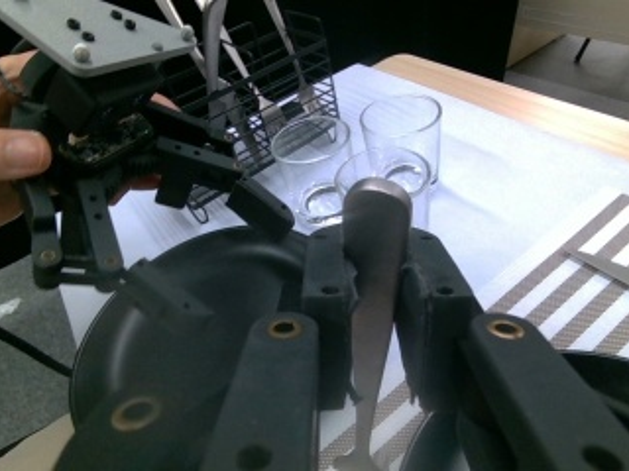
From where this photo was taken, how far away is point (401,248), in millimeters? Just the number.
91

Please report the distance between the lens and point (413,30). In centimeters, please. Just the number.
148.1

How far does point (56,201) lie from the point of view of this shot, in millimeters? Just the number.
199

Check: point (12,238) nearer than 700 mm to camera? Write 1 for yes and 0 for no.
0

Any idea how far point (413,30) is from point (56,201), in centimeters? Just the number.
153.8

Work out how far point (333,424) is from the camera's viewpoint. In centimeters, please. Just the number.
28.2

